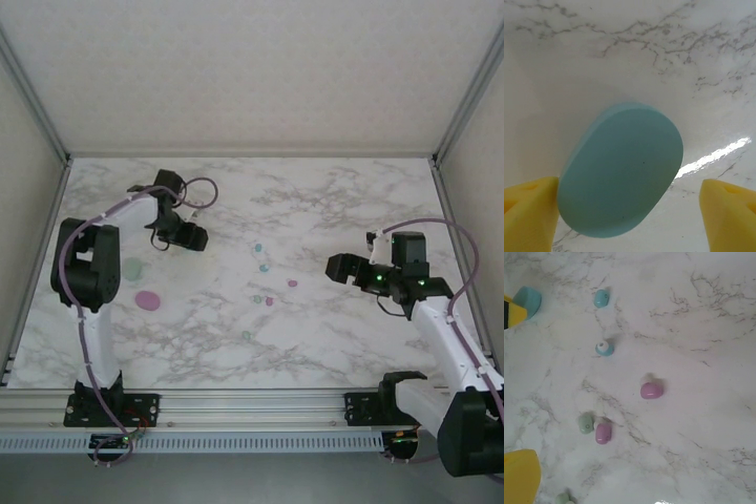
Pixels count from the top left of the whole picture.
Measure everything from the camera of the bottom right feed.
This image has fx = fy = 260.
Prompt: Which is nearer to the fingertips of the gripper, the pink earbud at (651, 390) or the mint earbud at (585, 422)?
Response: The pink earbud

